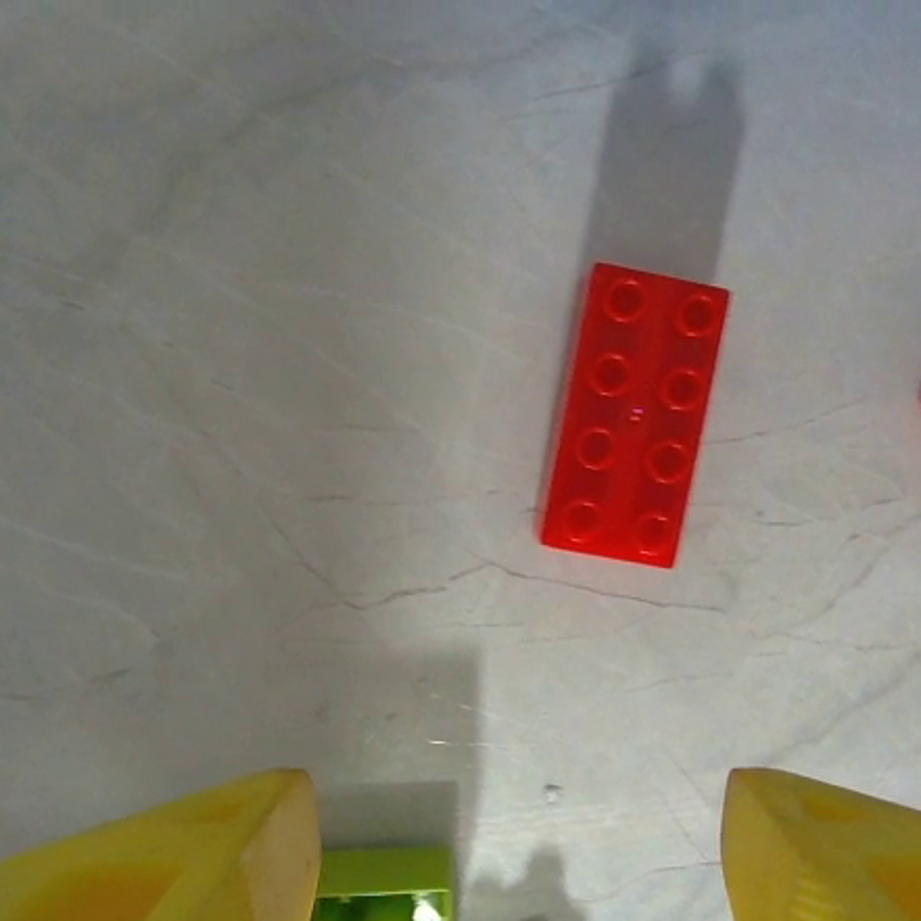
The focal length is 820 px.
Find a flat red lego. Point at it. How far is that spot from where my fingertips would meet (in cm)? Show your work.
Where the fingertips would meet: pixel (519, 814), depth ≈ 9.3 cm
Flat red lego: pixel (638, 412), depth ≈ 17.8 cm
Ahead = object depth - fingertip depth = 17.8 - 9.3 = 8.5 cm
Right of the fingertips ≈ 2.6 cm
Down from the fingertips ≈ -5.5 cm
Distance = √(ahead² + right² + down²) = √(8.5² + 2.6² + (-5.5)²) = 10.5 cm
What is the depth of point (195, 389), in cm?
19.3
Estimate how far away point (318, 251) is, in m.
0.191
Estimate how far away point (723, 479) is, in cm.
20.2
